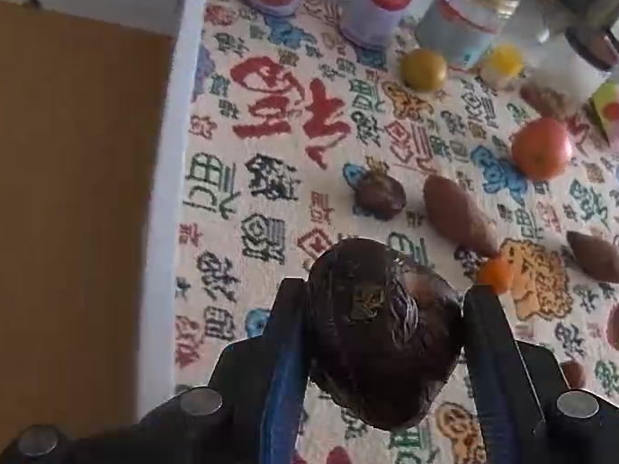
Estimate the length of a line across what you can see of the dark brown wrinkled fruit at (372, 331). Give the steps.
True size ≈ 3.5 cm
Edge pixels: (305, 289), (448, 378)
Size in pixels = sqrt((448 - 305)^2 + (378 - 289)^2) = 168 px
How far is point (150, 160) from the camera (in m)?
0.401
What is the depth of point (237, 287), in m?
0.375
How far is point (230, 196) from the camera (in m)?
0.424
